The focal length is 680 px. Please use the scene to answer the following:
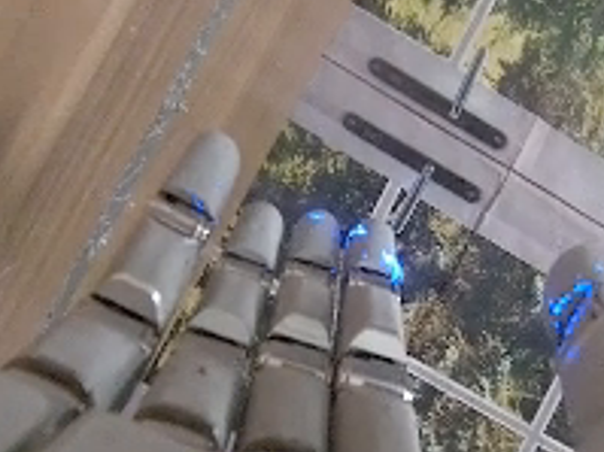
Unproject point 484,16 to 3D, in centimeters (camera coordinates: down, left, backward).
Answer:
(-15.3, -14.8, -54.5)

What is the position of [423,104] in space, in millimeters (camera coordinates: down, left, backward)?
(-88, -100, -545)

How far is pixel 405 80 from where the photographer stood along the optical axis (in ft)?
1.793

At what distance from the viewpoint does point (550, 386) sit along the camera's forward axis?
532 mm

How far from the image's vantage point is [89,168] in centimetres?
25.6

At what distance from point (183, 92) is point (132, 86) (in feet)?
0.173

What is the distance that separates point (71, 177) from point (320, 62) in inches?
13.18

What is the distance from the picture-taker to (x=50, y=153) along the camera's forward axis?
0.739 feet

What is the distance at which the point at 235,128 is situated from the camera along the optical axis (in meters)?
0.422

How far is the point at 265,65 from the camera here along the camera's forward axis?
1.335 ft

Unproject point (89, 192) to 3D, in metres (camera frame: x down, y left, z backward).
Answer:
(-0.010, 0.077, -0.267)

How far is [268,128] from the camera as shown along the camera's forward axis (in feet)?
1.658

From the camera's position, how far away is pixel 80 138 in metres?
0.239

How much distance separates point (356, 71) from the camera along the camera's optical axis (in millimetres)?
550
